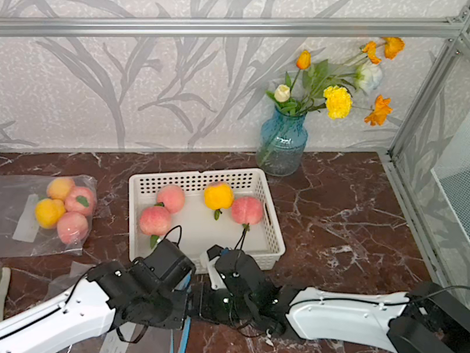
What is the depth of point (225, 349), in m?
0.878
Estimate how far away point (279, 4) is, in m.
0.948
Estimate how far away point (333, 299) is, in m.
0.599
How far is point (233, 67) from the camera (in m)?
1.073
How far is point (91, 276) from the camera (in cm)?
56.8
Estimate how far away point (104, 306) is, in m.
0.535
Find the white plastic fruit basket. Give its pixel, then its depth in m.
(197, 211), 1.103 m
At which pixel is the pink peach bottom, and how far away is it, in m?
(80, 199), 1.044 m
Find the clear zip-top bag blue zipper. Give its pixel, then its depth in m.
(13, 215), 1.087 m
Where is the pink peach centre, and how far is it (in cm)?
(153, 220), 100.0 cm
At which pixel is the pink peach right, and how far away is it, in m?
(246, 210), 1.029 m
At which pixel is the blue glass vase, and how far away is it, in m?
(282, 138), 1.109 m
